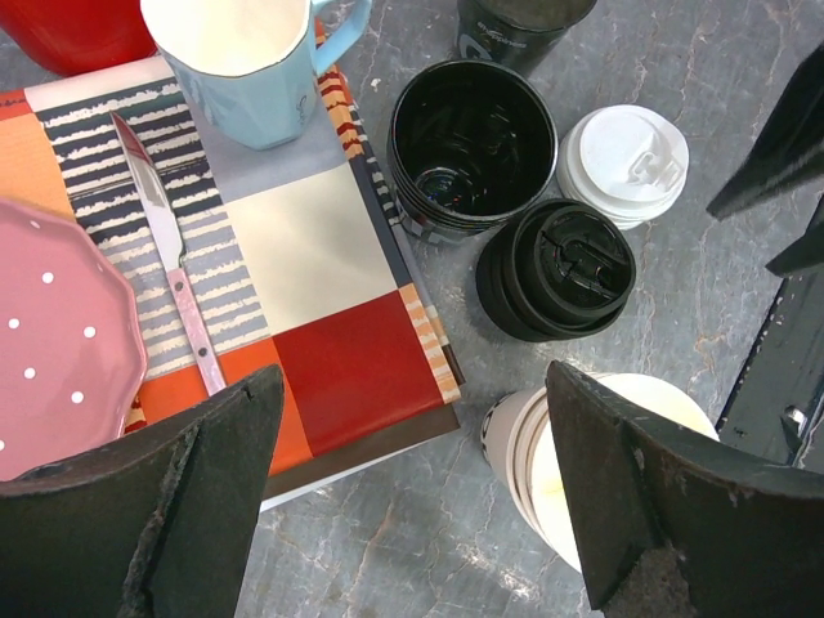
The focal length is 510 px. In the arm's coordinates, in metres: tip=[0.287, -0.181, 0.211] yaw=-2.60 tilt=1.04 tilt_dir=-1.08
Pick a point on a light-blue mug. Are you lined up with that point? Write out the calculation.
Light-blue mug: pixel (262, 108)
Spot straight below the gripper: (393, 382)
Error right in the picture ≈ -0.077 m
Error up in the picture ≈ 0.151 m
Picture right, in the arm's axes = (cos(yaw), sin(yaw)) = (cos(-2.60), sin(-2.60)) = (-0.857, -0.516)
Picture up, in the arm's axes = (-sin(yaw), cos(yaw)) = (0.516, -0.857)
Move = error right × picture right + error up × picture up = -0.077 × (-0.857, -0.516) + 0.151 × (0.516, -0.857) = (0.144, -0.090) m
Goal = tip + move = (0.287, -0.181) + (0.144, -0.090) = (0.431, -0.271) m
Distance to move = √(0.144² + (-0.090)²) = 0.170 m
Lined up (within 0.02 m)? 0.170 ≥ 0.02, so no
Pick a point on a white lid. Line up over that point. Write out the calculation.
White lid: pixel (634, 153)
Spot straight below the gripper: (393, 382)
Error right in the picture ≈ 0.169 m
Error up in the picture ≈ 0.159 m
Picture right, in the arm's axes = (cos(yaw), sin(yaw)) = (cos(-2.60), sin(-2.60)) = (-0.857, -0.516)
Picture up, in the arm's axes = (-sin(yaw), cos(yaw)) = (0.516, -0.857)
Move = error right × picture right + error up × picture up = 0.169 × (-0.857, -0.516) + 0.159 × (0.516, -0.857) = (-0.063, -0.223) m
Goal = tip + move = (0.287, -0.181) + (-0.063, -0.223) = (0.224, -0.404) m
Distance to move = √((-0.063)² + (-0.223)²) = 0.232 m
Lined up before moving (within 0.02 m)? 0.232 ≥ 0.02, so no
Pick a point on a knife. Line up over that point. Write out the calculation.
Knife: pixel (159, 211)
Spot straight below the gripper: (393, 382)
Error right in the picture ≈ -0.159 m
Error up in the picture ≈ 0.114 m
Picture right, in the arm's axes = (cos(yaw), sin(yaw)) = (cos(-2.60), sin(-2.60)) = (-0.857, -0.516)
Picture up, in the arm's axes = (-sin(yaw), cos(yaw)) = (0.516, -0.857)
Move = error right × picture right + error up × picture up = -0.159 × (-0.857, -0.516) + 0.114 × (0.516, -0.857) = (0.195, -0.016) m
Goal = tip + move = (0.287, -0.181) + (0.195, -0.016) = (0.482, -0.197) m
Distance to move = √(0.195² + (-0.016)²) = 0.196 m
Lined up before moving (within 0.02 m)? 0.196 ≥ 0.02, so no
